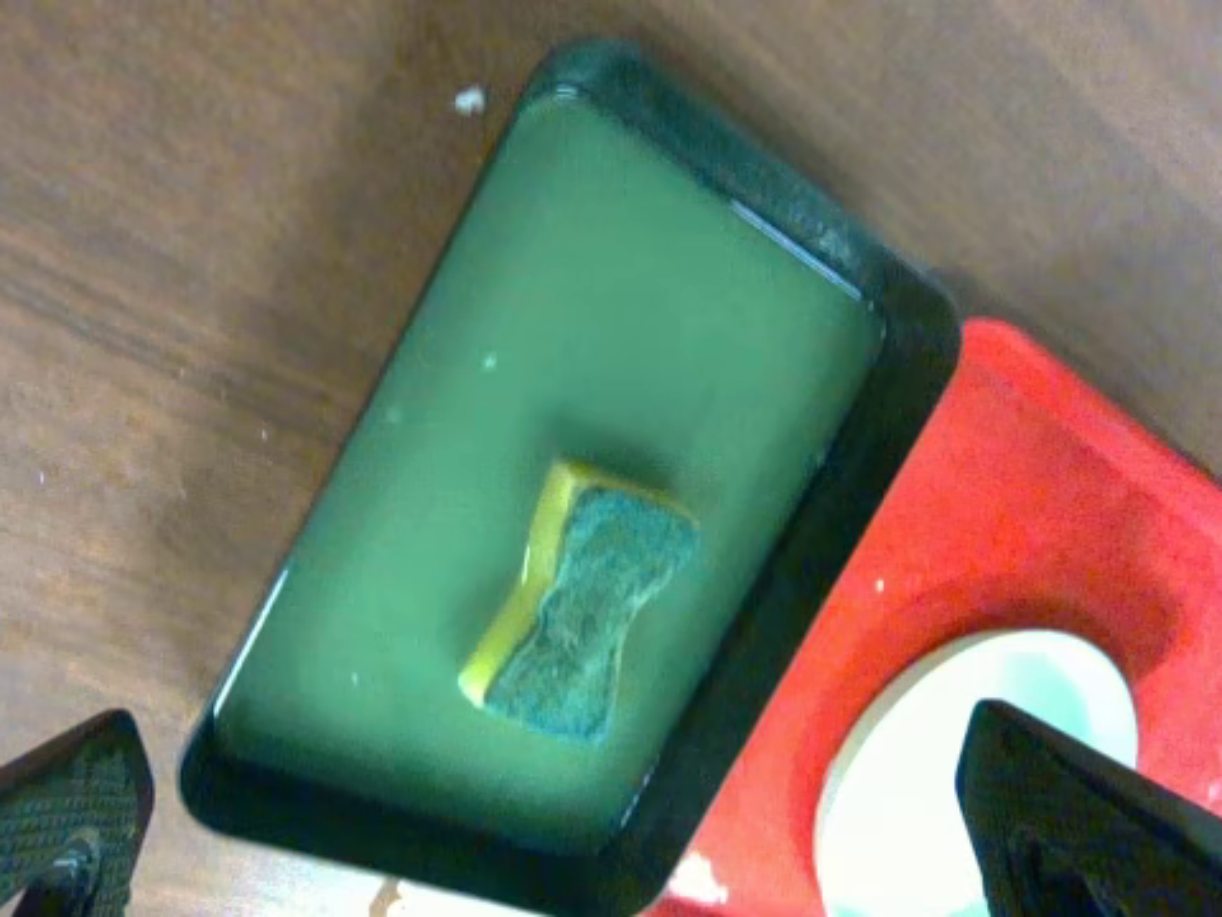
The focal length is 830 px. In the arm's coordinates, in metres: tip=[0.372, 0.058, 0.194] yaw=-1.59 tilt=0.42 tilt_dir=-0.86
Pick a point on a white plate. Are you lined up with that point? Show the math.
White plate: pixel (894, 854)
Where the gripper would land: (371, 457)
Gap right in the picture ≈ 0.241 m
Gap up in the picture ≈ -0.207 m
Picture right, in the arm's axes = (cos(yaw), sin(yaw)) = (cos(-1.59), sin(-1.59)) = (-0.019, -1.000)
Picture up, in the arm's axes = (-sin(yaw), cos(yaw)) = (1.000, -0.019)
Move = gap right × picture right + gap up × picture up = 0.241 × (-0.019, -1.000) + (-0.207) × (1.000, -0.019) = (-0.212, -0.237) m
New position = tip + move = (0.372, 0.058) + (-0.212, -0.237) = (0.160, -0.179) m
Distance to move = √((-0.212)² + (-0.237)²) = 0.318 m
Lined up (within 0.02 m)? 0.318 ≥ 0.02, so no
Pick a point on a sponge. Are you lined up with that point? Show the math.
Sponge: pixel (612, 533)
Where the gripper would land: (371, 457)
Gap right in the picture ≈ 0.080 m
Gap up in the picture ≈ -0.026 m
Picture right, in the arm's axes = (cos(yaw), sin(yaw)) = (cos(-1.59), sin(-1.59)) = (-0.019, -1.000)
Picture up, in the arm's axes = (-sin(yaw), cos(yaw)) = (1.000, -0.019)
Move = gap right × picture right + gap up × picture up = 0.080 × (-0.019, -1.000) + (-0.026) × (1.000, -0.019) = (-0.028, -0.080) m
New position = tip + move = (0.372, 0.058) + (-0.028, -0.080) = (0.344, -0.022) m
Distance to move = √((-0.028)² + (-0.080)²) = 0.085 m
Lined up (within 0.02 m)? 0.085 ≥ 0.02, so no
